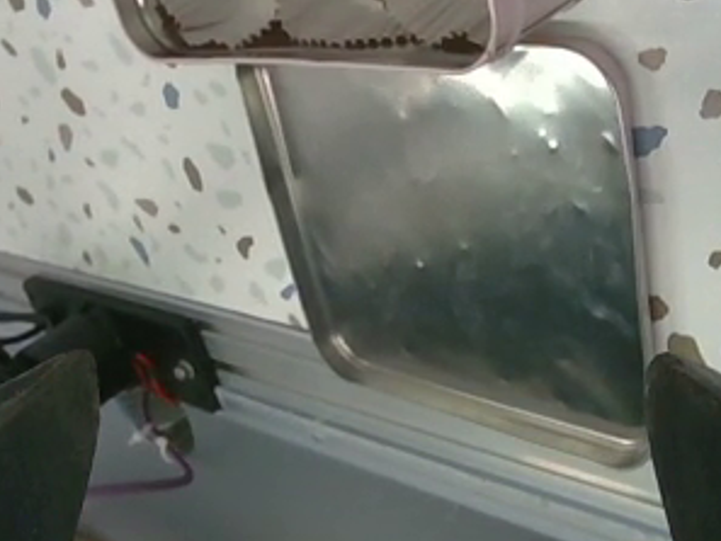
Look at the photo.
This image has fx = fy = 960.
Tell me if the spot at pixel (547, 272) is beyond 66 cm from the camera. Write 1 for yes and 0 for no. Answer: 0
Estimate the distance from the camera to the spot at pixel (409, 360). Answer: 46.9 cm
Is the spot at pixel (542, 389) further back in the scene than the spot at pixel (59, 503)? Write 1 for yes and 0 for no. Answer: 1
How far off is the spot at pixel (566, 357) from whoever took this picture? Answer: 39.7 cm
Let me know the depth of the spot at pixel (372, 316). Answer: 46.8 cm
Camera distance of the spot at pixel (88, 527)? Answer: 96.6 cm
